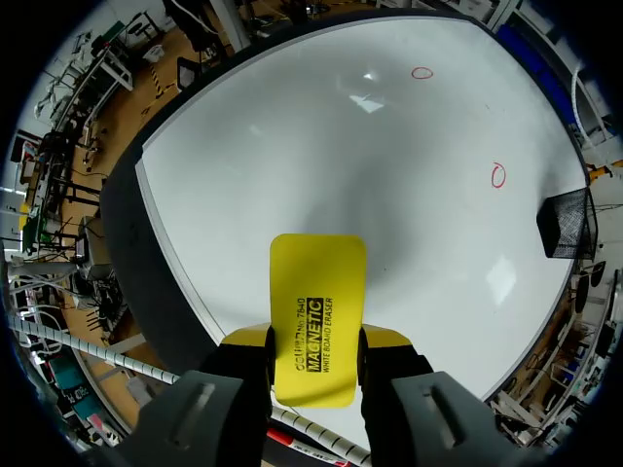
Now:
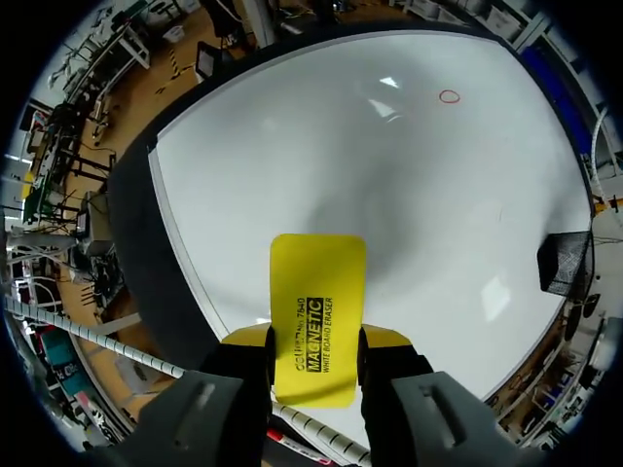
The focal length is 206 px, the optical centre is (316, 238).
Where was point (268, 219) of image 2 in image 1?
[258, 222]
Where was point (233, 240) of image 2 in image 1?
[225, 247]
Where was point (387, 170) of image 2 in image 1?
[375, 161]
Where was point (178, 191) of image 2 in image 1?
[168, 202]
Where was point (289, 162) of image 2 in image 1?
[275, 163]
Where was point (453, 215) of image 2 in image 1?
[447, 200]
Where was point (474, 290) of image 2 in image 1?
[478, 274]
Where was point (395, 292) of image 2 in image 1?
[396, 284]
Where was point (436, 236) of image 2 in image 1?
[433, 223]
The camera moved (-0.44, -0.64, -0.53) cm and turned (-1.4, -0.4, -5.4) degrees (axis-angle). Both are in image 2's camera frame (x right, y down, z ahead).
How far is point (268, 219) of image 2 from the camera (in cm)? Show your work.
Match in image 1: (258, 222)
Lens distortion: small
Corrected for the turn = (258, 222) rotated by (1.4, 0.4, 5.4) degrees = (261, 212)
Disparity in x = 261 − 268 = -7 px, too small to triangulate
Estimated depth ≈ 18.2 cm
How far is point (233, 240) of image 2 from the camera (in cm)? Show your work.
Match in image 1: (225, 247)
Lens distortion: too large to triangulate
Estimated depth ≈ 18.3 cm
